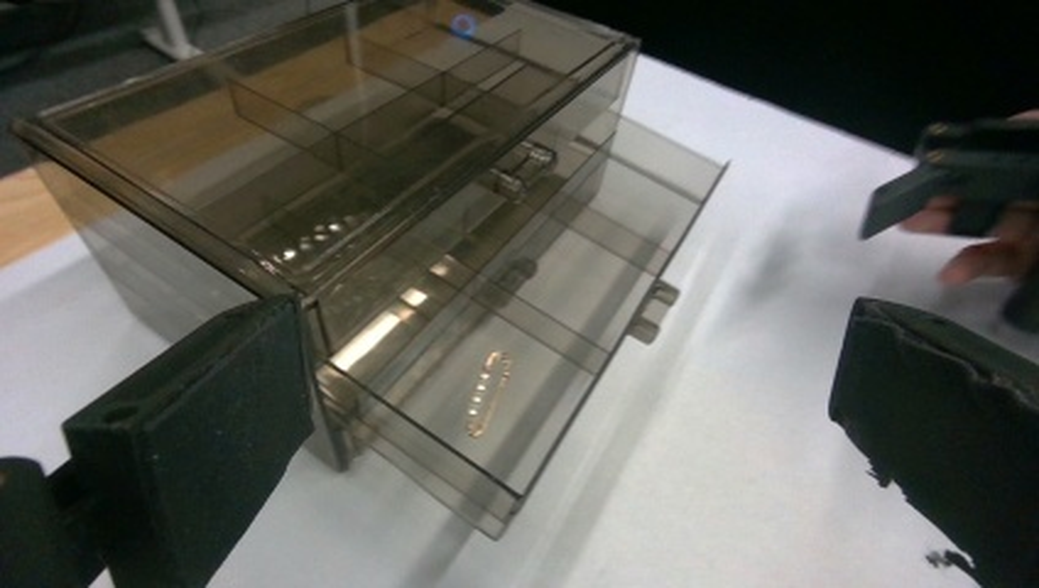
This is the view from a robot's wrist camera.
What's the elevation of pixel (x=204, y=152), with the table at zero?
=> Its height is 6.5 cm.
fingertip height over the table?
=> The tips are 13.2 cm up.
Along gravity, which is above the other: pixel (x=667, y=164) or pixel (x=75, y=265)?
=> It's pixel (x=667, y=164).
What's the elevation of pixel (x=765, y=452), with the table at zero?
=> It's 0.0 cm up.
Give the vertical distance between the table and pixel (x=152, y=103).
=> Its height is 9.3 cm.
